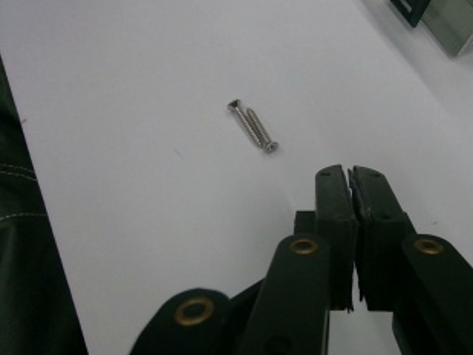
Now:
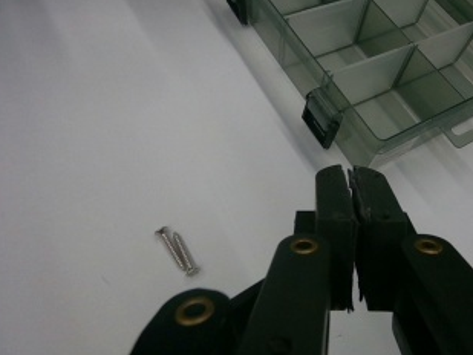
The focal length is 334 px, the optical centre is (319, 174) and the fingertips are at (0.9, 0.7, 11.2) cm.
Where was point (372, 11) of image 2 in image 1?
out of view
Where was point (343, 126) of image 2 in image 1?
out of view
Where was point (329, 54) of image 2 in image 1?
out of view
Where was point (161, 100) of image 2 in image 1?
out of view
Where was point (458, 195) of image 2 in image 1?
out of view
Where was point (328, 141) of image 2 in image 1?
[415, 17]
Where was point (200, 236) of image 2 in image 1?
[277, 114]
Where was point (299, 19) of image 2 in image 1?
out of view
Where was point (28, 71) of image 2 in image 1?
out of view
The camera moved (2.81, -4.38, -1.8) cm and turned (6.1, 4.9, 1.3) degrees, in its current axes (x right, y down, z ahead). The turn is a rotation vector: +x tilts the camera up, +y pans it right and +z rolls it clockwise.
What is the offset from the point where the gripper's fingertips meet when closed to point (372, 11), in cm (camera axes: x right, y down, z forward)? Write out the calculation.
Same point in image 1: out of view, so can't triangulate
Depth ~ 21.9 cm
Right of the camera = (x - centre x) * depth / focal length = (372 - 319) * 21.9 / 334 = 3.5 cm
Down from the camera = (y - centre y) * depth / focal length = (11 - 174) * 21.9 / 334 = -10.7 cm
Offset = (right, down, depth) - fingertips = (3.5, -10.7, 21.9) - (0.9, 0.7, 11.2) = (2.6, -11.4, 10.7) cm
Is that point where the fingertips would close? no
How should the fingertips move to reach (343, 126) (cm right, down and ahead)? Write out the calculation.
Same point in image 1: out of view, so can't triangulate
Depth ~ 18.7 cm
Right of the camera = (x - centre x) * depth / focal length = (343 - 319) * 18.7 / 334 = 1.3 cm
Down from the camera = (y - centre y) * depth / focal length = (126 - 174) * 18.7 / 334 = -2.7 cm
Offset = (right, down, depth) - fingertips = (1.3, -2.7, 18.7) - (0.9, 0.7, 11.2) = (0.4, -3.4, 7.5) cm
Is that point where the fingertips would close? no
